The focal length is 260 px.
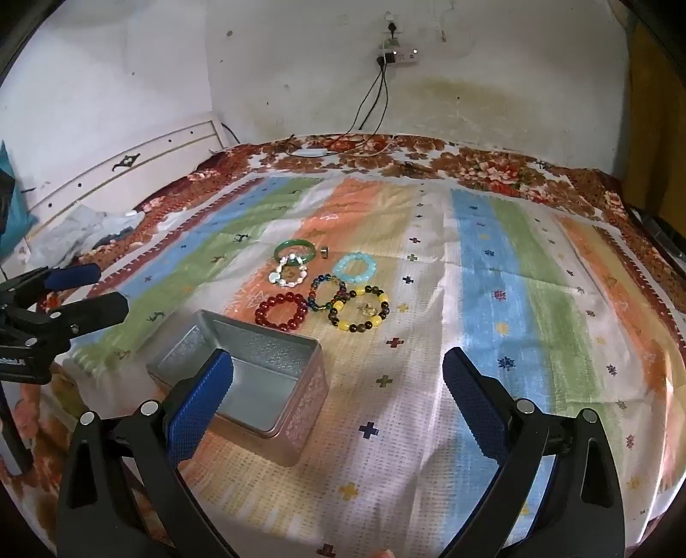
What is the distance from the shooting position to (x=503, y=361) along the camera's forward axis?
0.26 m

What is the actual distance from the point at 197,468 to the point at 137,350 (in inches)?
7.78

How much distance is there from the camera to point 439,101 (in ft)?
2.74

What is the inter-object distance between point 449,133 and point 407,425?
1.09 metres

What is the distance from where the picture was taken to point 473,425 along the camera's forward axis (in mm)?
75

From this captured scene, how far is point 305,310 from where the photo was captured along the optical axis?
33.7 cm

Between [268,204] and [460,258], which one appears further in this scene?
[268,204]

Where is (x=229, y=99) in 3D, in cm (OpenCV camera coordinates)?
(-59.6, -96.2, 105.9)

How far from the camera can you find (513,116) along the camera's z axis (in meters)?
0.75

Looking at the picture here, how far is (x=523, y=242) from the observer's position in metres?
0.46

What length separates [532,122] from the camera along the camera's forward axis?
2.389 ft

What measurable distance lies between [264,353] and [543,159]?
124.9 centimetres

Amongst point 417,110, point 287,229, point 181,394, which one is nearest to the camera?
point 181,394

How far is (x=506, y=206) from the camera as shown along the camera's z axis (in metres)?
0.60

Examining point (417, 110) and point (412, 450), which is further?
point (417, 110)

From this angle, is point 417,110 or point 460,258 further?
point 417,110

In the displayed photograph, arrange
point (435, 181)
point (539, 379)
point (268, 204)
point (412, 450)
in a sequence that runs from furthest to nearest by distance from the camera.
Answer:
point (435, 181)
point (268, 204)
point (539, 379)
point (412, 450)

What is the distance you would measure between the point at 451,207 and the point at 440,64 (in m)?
0.71

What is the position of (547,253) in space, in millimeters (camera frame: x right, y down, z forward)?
(423, -57, 421)

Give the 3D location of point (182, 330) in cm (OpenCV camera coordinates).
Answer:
(-16.3, 5.0, 22.9)

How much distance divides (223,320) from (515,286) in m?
0.40

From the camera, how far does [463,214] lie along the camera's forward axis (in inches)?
21.70

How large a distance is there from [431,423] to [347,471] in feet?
0.28
